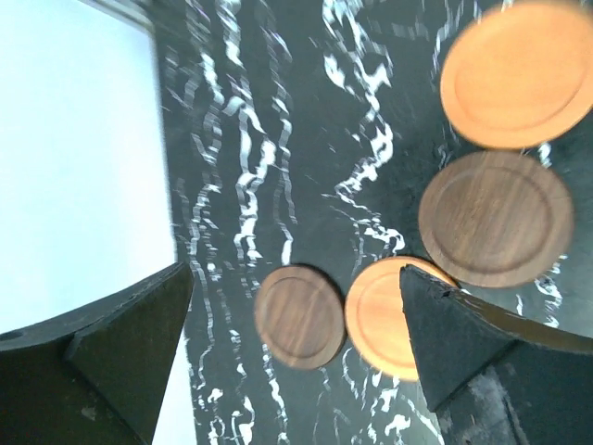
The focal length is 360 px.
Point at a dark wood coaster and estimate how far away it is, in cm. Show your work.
Location: (495, 215)
Edges: (496, 151), (496, 286)
Size in the image = 286 − 151 = 135 px
Actual size ≈ 8.7 cm
Depth = focal length × actual size ÷ size in the image = 360 × 8.7 ÷ 135 = 23.2 cm
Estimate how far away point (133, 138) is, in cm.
41.7
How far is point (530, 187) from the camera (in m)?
0.220
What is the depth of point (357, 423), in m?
0.290
